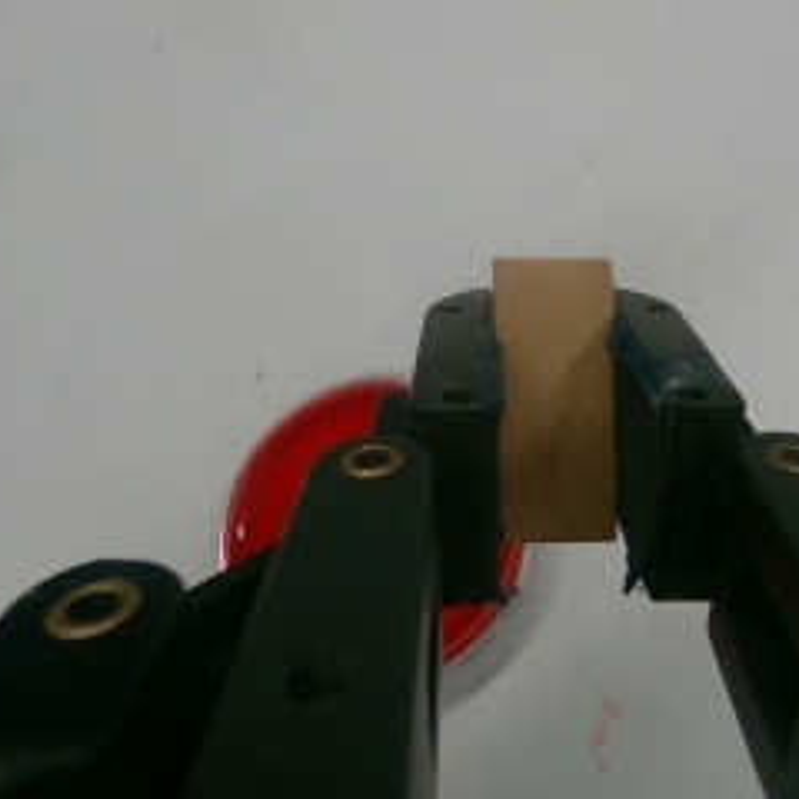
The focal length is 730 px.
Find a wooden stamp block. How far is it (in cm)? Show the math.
Pixel: (557, 397)
Endpoints: (554, 261), (554, 540)
Span in pixels = 540 − 261 = 279 px
True span ≈ 3.9 cm
Distance = focal length × true span / span in pixels = 730 × 3.9 / 279 = 10.2 cm
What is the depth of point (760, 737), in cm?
7.3
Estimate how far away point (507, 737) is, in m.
0.173
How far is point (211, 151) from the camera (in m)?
0.241
